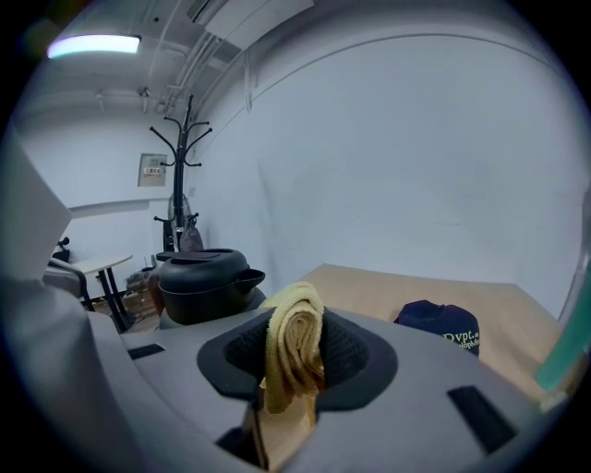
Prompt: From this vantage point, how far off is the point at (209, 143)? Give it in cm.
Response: The depth is 162.0 cm.

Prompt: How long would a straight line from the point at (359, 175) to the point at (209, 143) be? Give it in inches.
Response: They're about 84.8 in apart.

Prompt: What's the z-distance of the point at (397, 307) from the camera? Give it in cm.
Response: The point at (397, 307) sits about 33.6 cm away.

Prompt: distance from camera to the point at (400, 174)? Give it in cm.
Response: It's roughly 52.0 cm from the lens.

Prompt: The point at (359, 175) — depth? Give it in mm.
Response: Around 629 mm.

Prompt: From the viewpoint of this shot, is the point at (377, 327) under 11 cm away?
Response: yes

